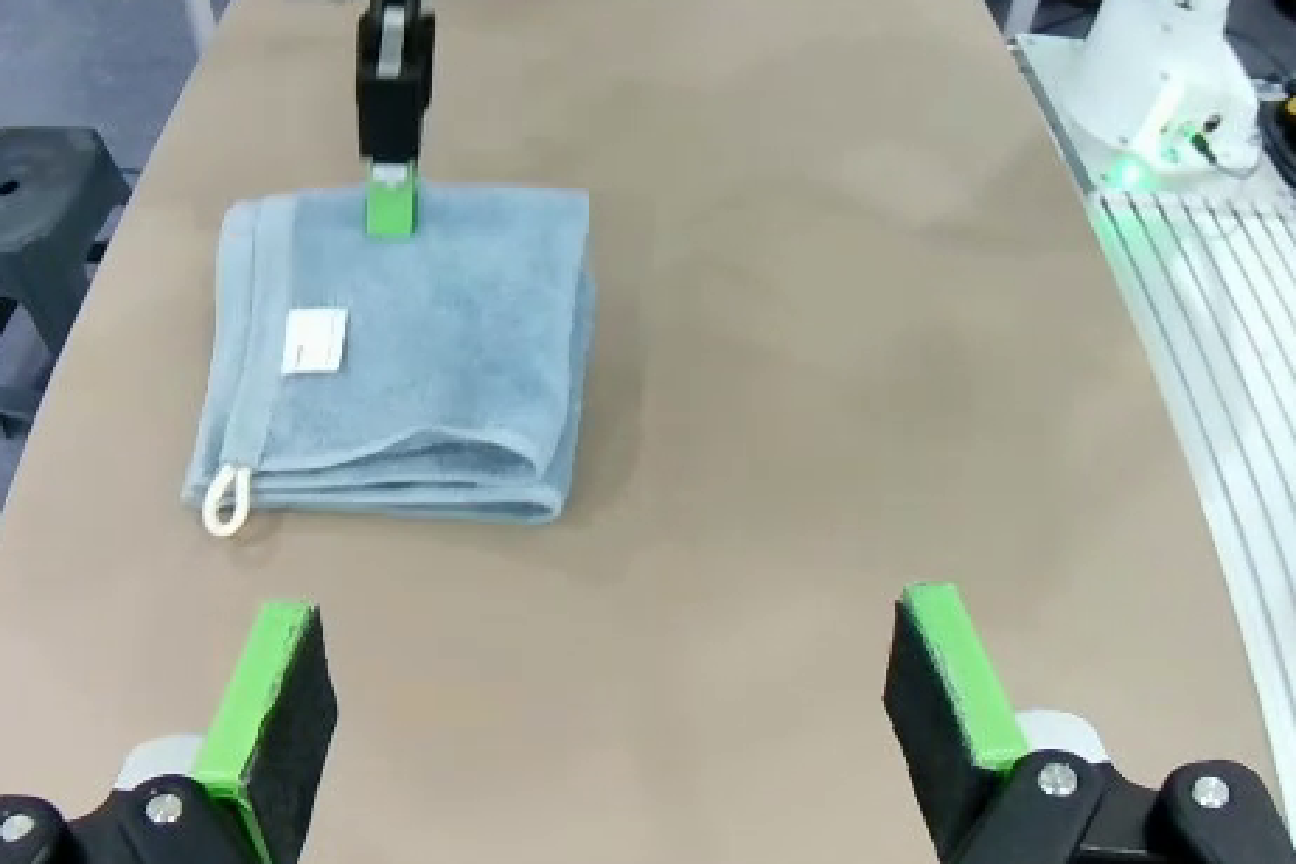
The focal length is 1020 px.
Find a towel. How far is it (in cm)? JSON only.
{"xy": [439, 405], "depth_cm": 45.4}
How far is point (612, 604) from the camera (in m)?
0.422
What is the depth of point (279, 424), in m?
0.455
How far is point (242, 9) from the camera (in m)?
0.729
